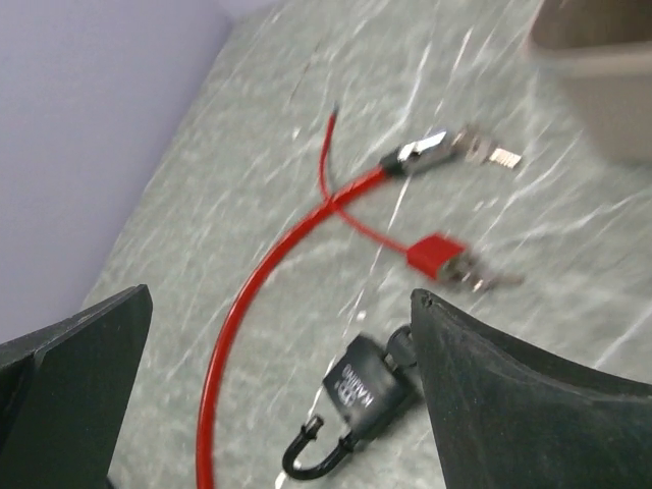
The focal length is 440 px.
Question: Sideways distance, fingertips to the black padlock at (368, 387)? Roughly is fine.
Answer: 5 centimeters right

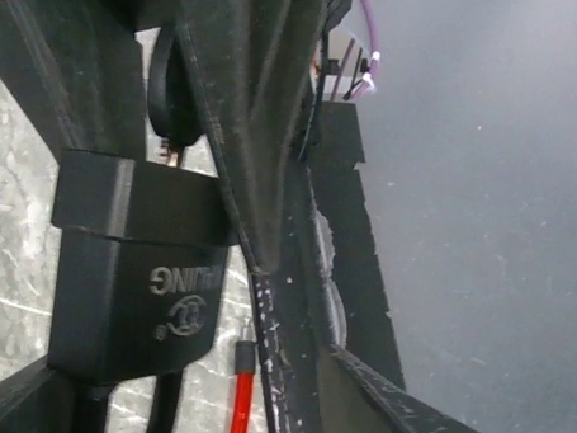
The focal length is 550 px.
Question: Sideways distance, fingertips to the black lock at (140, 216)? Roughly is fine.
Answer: 1 centimeter left

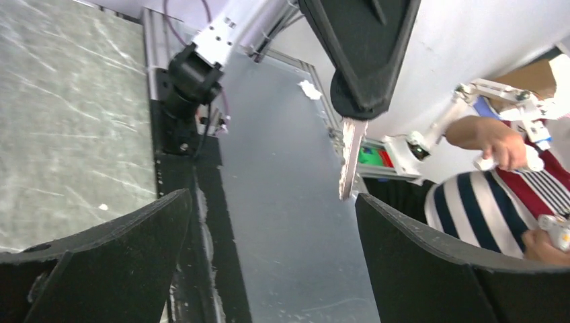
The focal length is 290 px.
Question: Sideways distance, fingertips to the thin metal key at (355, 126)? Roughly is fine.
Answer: 4 centimeters right

